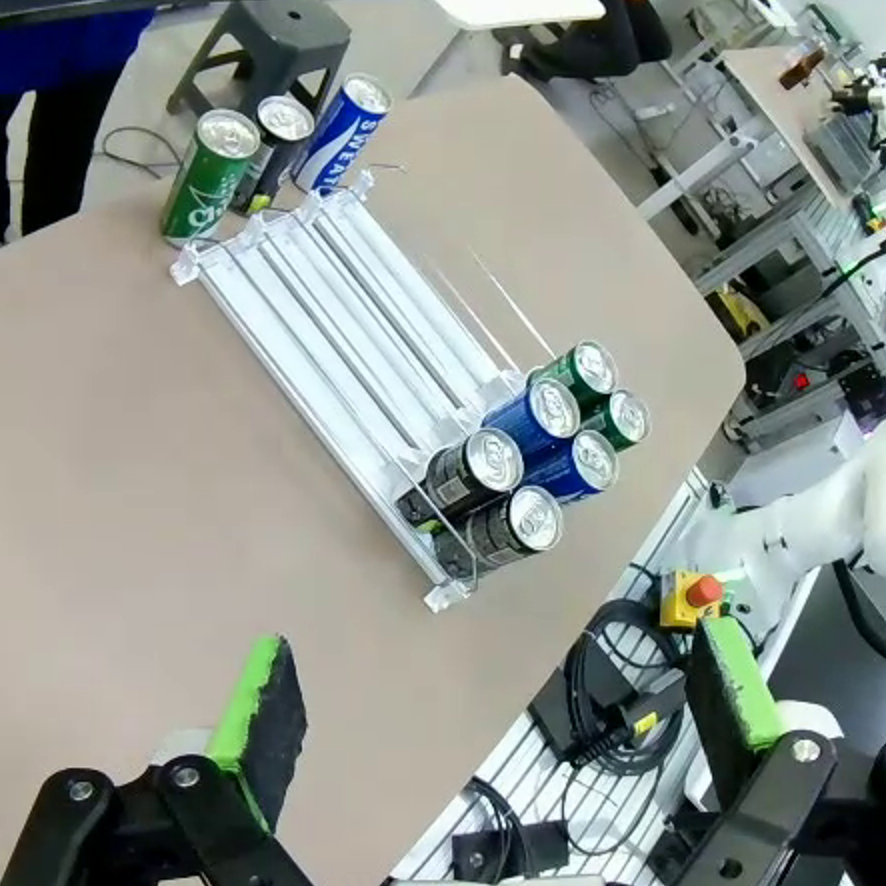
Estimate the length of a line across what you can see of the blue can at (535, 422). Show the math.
Physical size ≈ 6.1 cm
Edge pixels: (512, 439), (572, 397)
Size in pixels = sqrt((572 - 512)^2 + (439 - 397)^2) = 73 px
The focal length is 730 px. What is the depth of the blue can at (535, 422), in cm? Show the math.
Distance = focal length * physical size / size in pixels = 730 * 6.1 / 73 = 61.0 cm
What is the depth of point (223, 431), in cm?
57.1
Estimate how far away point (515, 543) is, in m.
0.54
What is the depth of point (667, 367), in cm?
93.9
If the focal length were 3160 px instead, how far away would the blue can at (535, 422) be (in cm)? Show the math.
Distance = focal length * physical size / size in pixels = 3160 * 6.1 / 73 = 264.1 cm
